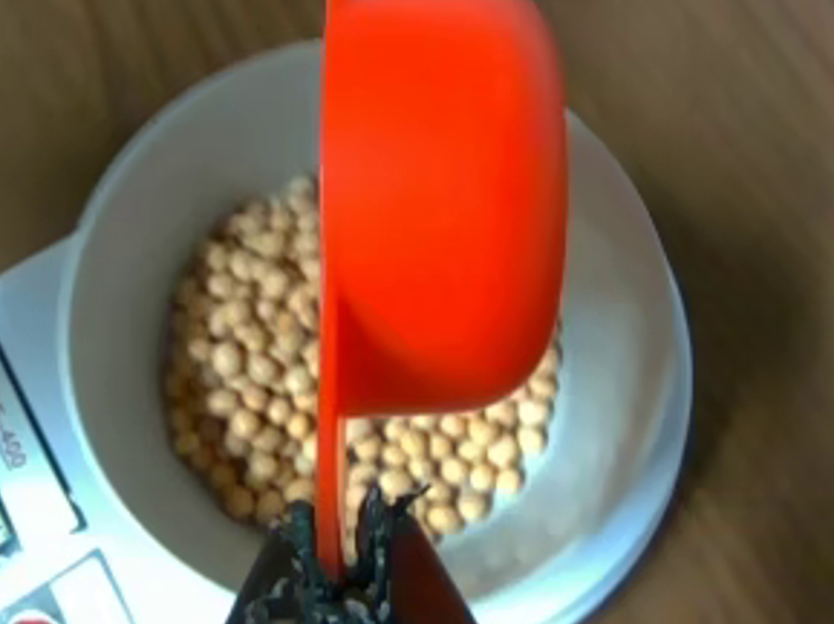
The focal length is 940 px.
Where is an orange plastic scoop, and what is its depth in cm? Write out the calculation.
Location: (445, 171)
Opposite edges: (324, 268), (561, 271)
Size in pixels = sqrt((561 - 324)**2 + (271 - 268)**2) = 237 px
Actual size ~ 2.7 cm
Depth = focal length * actual size / size in pixels = 940 * 2.7 / 237 = 10.7 cm
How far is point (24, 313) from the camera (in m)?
0.25
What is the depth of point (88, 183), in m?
0.29
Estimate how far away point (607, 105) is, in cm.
28.8
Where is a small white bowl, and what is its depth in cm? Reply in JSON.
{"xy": [226, 143], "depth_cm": 21.4}
